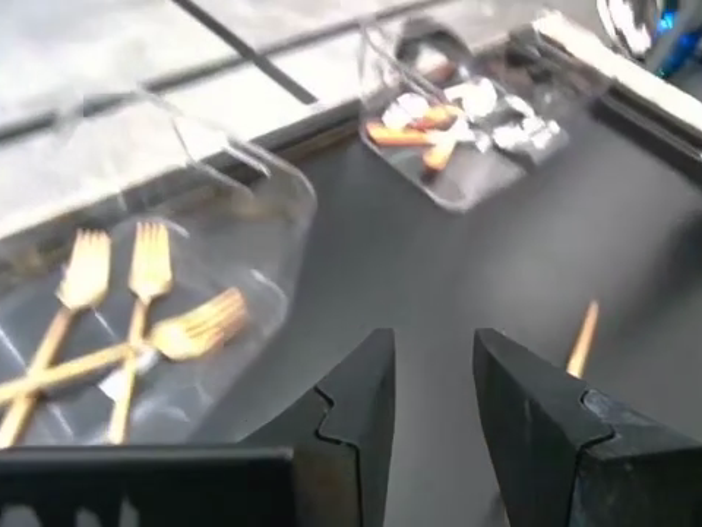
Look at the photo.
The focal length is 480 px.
What depth does the camera see the point at <19, 220> at in metres?
Around 0.343 metres.
Straight-line distance, the point at <19, 220> to the point at <389, 120> in metres?
0.327 metres
Looking at this photo, what's the depth of the point at <692, 375> in metres?
Roughly 0.351 metres.
